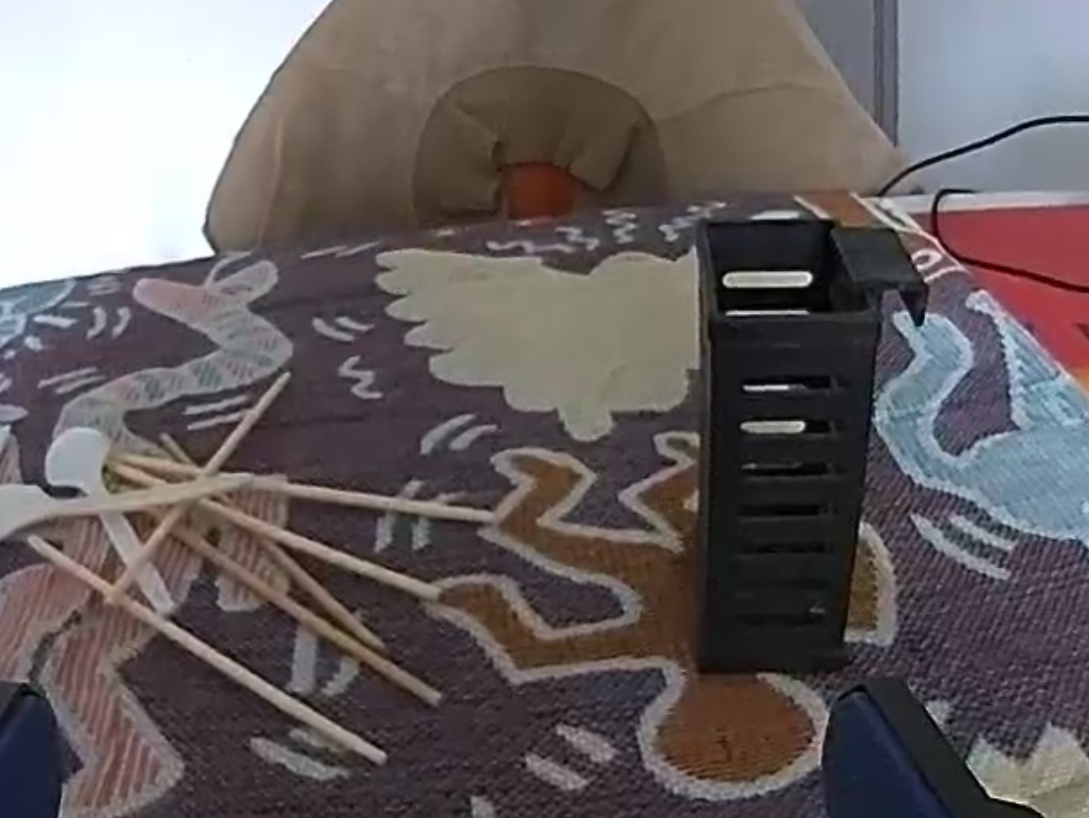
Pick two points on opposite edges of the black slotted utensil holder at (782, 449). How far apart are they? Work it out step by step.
Real span ≈ 14.4 cm
Edges: (806, 671), (812, 209)
Apparent span = √((812 − 806)² + (671 − 209)²) = 462 px
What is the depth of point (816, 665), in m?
0.322
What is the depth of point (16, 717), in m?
0.103
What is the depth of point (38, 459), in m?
0.502
